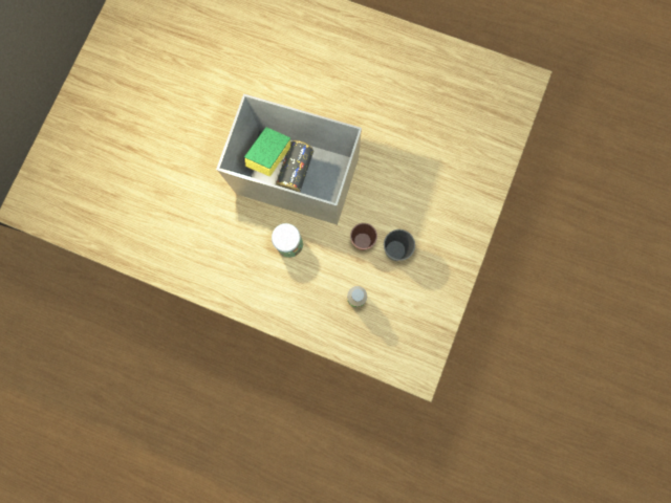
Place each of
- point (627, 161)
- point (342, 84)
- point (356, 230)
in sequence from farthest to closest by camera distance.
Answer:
1. point (627, 161)
2. point (342, 84)
3. point (356, 230)

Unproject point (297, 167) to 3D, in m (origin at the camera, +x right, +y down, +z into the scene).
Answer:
(-0.096, -0.212, 1.256)

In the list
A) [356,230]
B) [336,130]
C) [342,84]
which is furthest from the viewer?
[342,84]

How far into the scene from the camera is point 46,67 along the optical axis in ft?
4.513

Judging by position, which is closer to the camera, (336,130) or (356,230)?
(336,130)

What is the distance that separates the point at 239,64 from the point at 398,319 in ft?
2.843

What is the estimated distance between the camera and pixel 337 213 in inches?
49.16

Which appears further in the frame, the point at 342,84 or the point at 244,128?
the point at 342,84

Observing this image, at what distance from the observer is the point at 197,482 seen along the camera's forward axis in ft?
7.152

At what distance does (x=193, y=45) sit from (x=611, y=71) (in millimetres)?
2018

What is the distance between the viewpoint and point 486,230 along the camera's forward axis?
1.382 m

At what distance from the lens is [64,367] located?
2262 millimetres

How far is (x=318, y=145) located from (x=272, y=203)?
0.208 m

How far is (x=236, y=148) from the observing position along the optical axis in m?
1.273

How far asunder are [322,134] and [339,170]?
0.441 feet

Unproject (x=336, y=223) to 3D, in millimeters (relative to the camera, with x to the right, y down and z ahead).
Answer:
(1, -77, 1377)

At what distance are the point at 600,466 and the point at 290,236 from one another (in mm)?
1812

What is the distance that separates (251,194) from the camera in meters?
1.345

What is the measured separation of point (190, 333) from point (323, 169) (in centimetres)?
123.3

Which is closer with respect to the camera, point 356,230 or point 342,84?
point 356,230

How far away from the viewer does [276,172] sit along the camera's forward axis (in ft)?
4.629

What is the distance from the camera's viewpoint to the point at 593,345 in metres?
2.252

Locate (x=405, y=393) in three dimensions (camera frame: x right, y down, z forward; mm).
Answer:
(308, 628, 2229)
